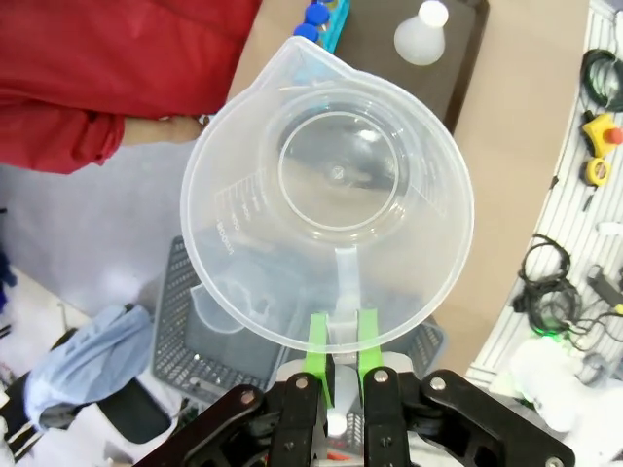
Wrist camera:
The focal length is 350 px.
Give the depth of the point at (92, 271) relative to the camera. A rough figure will do.
Answer: 1.8 meters
Tell me how far it is between the point at (92, 271) and the point at (236, 295). A rough figure will do.
Answer: 2.1 meters
If I'm looking through this camera, how far away is the point at (568, 77)? A rough figure will do.
Answer: 0.5 meters
So how far away from us is the point at (165, 170) in this picture? A rough figure will do.
Answer: 1.6 meters
How far into the scene is the point at (160, 233), counting from the camera? A rough figure will do.
Answer: 1.7 meters
